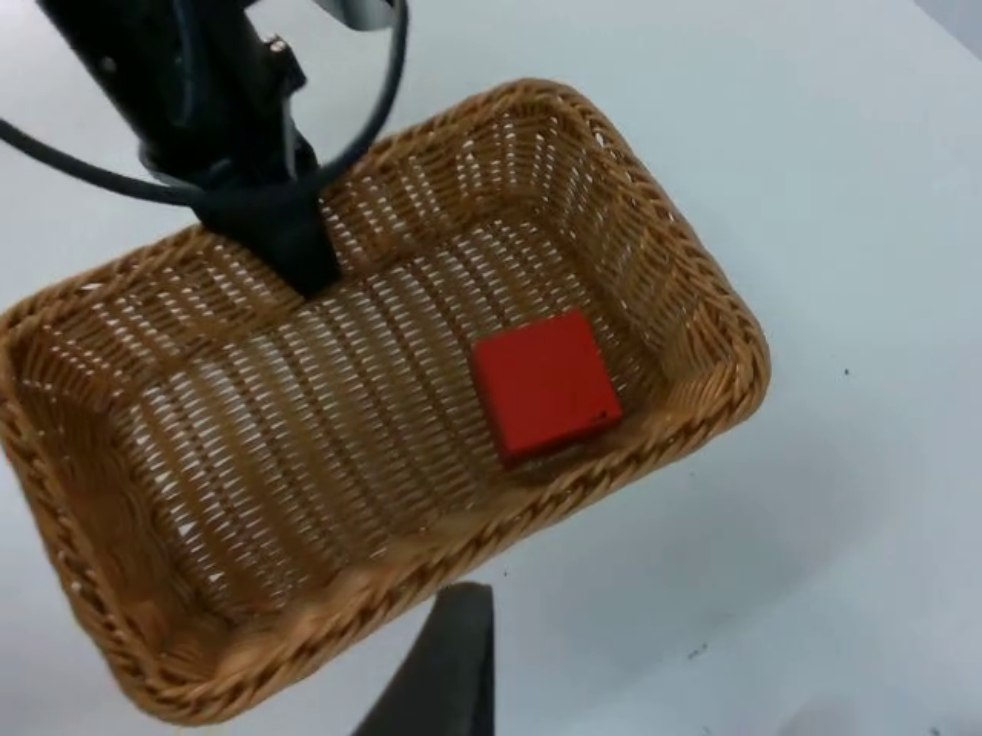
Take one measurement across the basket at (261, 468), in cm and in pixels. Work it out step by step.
Physical size ~ 31.3 cm
Edge pixels: (49, 552), (673, 206)
Apparent size = sqrt((673 - 49)**2 + (552 - 206)**2) = 714 px
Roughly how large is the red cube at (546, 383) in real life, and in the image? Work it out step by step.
Physical size ~ 6.0 cm
Edge pixels: (484, 406), (602, 364)
Apparent size = sqrt((602 - 484)**2 + (406 - 364)**2) = 125 px
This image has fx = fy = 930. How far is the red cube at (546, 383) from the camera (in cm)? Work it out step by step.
Distance from the camera = focal length * physical size / apparent size = 930 * 6.0 / 125 = 44.6 cm
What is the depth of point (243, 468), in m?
0.482
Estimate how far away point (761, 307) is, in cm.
52.7
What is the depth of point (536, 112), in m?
0.484
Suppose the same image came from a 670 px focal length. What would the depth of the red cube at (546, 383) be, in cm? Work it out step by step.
Distance from the camera = focal length * physical size / apparent size = 670 * 6.0 / 125 = 32.2 cm
